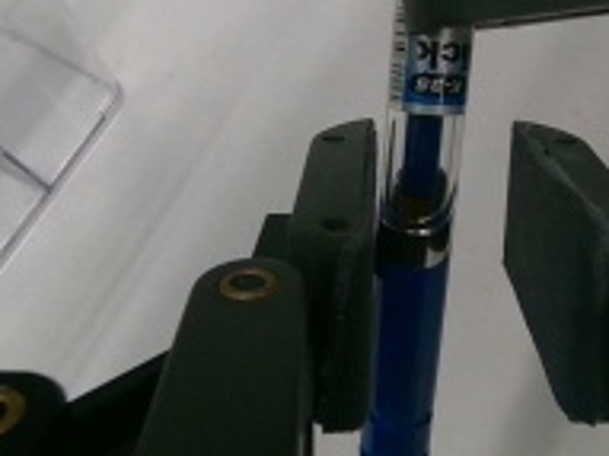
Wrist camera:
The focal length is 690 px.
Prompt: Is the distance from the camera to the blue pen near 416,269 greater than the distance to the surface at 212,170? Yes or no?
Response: No.

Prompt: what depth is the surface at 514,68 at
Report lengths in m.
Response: 0.239

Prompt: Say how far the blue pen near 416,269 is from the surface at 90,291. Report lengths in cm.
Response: 15.6

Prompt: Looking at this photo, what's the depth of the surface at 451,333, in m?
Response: 0.215

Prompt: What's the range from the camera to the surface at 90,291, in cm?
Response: 22.9

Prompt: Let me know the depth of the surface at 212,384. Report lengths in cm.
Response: 6.1

